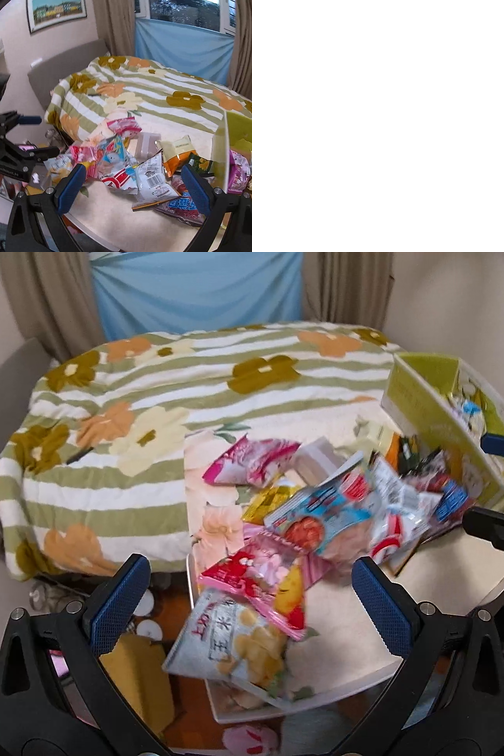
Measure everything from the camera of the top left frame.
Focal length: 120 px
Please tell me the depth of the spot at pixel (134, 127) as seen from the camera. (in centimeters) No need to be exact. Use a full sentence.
The spot at pixel (134, 127) has a depth from the camera of 34 cm.

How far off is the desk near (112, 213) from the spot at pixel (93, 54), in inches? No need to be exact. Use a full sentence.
distance from the spot at pixel (93, 54) to the desk near (112, 213) is roughly 60 in

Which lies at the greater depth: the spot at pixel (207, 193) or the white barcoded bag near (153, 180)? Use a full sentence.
Between the spot at pixel (207, 193) and the white barcoded bag near (153, 180), the greater distance from the camera belongs to the white barcoded bag near (153, 180).

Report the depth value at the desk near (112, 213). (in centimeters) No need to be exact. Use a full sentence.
The distance between the lens and the desk near (112, 213) is 23 cm.

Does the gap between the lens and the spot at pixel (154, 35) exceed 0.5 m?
yes

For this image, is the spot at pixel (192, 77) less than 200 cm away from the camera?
yes

